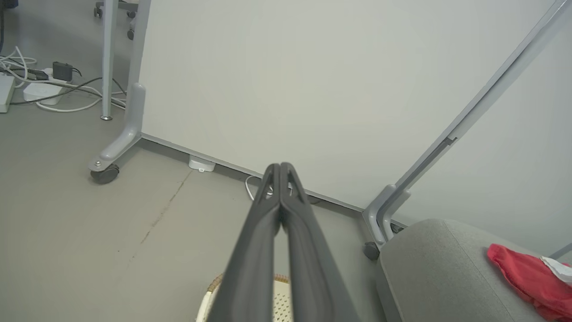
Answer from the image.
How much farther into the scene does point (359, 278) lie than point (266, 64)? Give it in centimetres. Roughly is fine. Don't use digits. Twelve centimetres
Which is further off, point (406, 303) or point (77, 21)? Point (77, 21)
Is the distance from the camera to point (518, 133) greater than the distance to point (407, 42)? Yep
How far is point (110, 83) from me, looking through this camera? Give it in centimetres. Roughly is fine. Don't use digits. Seventy-seven centimetres
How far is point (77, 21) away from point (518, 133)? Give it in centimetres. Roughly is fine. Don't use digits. Two hundred fifty-eight centimetres
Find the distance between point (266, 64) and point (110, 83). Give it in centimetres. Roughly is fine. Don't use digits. Sixty-one centimetres
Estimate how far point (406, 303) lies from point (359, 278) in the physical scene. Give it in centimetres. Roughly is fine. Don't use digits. Twenty-one centimetres
